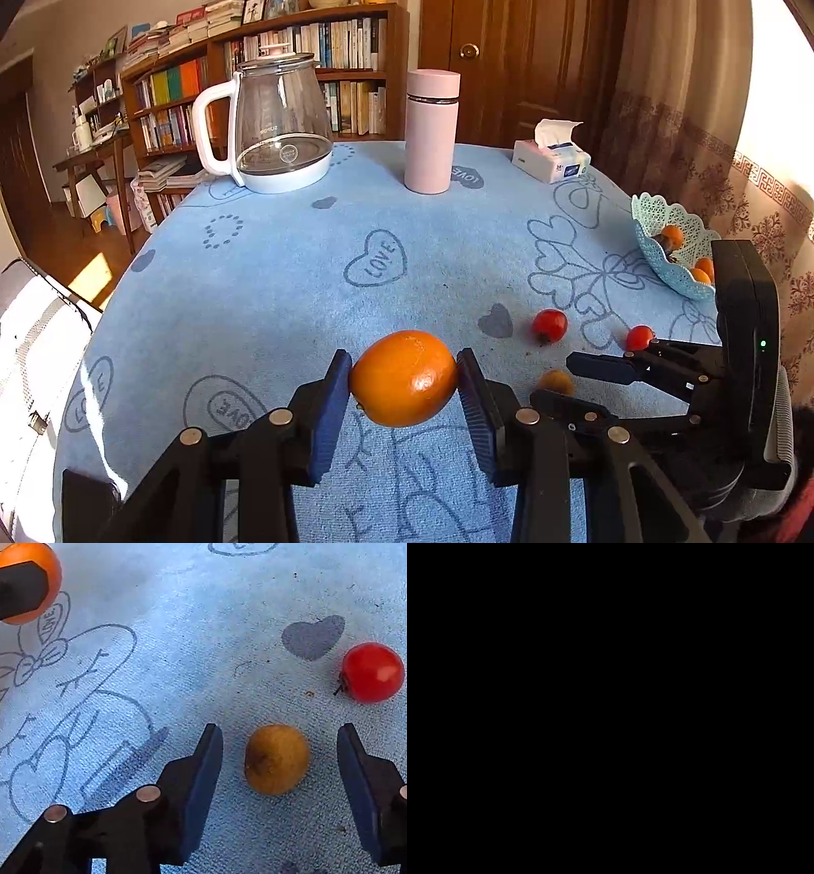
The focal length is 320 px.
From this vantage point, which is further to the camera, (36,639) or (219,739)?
(36,639)

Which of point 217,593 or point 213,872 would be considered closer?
point 213,872

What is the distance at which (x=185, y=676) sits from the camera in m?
0.175

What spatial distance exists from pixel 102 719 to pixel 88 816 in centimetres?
9.6

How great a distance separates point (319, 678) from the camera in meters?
0.151

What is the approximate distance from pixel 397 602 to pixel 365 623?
2.8cm

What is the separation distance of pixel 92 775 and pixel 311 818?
104mm

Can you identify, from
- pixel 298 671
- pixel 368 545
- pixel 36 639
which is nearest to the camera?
pixel 298 671

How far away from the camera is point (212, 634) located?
18.7 cm

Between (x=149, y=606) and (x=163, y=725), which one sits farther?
(x=149, y=606)

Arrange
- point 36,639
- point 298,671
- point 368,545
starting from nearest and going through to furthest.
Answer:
1. point 298,671
2. point 368,545
3. point 36,639

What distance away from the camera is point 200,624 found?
194 millimetres

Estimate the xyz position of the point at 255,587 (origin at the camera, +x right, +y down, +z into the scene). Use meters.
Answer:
(0.033, -0.079, 0.199)

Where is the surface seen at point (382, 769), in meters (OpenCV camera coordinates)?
(0.050, 0.020, 0.083)

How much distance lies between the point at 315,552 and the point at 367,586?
5.3cm

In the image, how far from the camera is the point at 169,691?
17.3 cm

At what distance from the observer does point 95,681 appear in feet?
0.634

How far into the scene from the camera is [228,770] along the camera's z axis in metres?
0.141

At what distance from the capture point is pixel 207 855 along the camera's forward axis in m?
0.123

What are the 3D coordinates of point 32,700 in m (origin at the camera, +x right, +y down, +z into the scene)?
(-0.118, 0.000, 0.198)

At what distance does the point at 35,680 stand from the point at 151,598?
10.4 centimetres

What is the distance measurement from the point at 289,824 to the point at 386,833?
5.9cm

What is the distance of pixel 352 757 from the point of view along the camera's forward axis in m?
0.093
